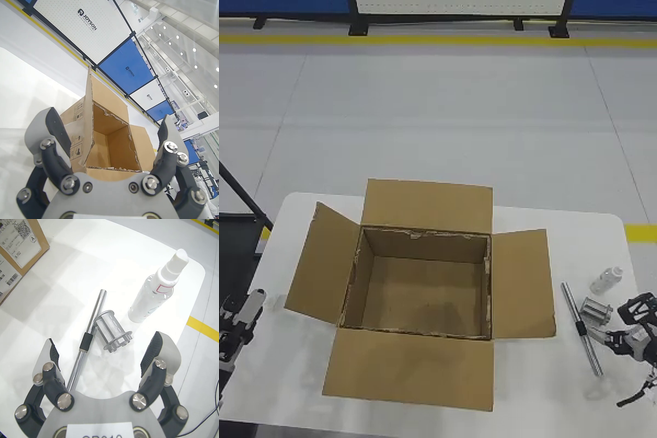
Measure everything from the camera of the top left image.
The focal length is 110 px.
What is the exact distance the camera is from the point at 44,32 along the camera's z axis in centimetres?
175.0

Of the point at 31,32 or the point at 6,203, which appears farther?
the point at 31,32

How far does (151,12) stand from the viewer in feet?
18.878

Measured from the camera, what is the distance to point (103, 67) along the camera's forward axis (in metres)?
2.597

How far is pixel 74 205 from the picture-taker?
0.052 m

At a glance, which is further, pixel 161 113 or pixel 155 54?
pixel 155 54

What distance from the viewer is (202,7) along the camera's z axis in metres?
4.145

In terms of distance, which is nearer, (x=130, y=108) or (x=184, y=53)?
(x=130, y=108)

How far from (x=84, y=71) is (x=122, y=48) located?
95.8cm

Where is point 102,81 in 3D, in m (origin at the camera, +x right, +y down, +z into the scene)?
(-0.154, -0.694, 2.696)

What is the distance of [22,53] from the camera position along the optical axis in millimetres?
1219

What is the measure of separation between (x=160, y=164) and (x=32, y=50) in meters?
1.824

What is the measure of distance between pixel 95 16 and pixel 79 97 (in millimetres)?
1946

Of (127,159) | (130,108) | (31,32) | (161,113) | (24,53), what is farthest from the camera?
(161,113)

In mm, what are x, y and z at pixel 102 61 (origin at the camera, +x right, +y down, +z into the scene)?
(-150, -1089, 2489)

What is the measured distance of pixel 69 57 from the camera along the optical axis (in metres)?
2.005

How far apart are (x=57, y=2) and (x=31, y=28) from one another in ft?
1.941

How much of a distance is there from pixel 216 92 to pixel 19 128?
764.0 cm

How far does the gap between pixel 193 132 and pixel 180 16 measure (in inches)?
233.40

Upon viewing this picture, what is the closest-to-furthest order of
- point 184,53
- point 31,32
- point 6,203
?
point 6,203
point 31,32
point 184,53

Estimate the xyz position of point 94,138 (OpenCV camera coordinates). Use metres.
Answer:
(-0.075, 0.146, 0.562)

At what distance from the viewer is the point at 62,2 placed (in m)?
1.634

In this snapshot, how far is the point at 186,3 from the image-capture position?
460.7 centimetres
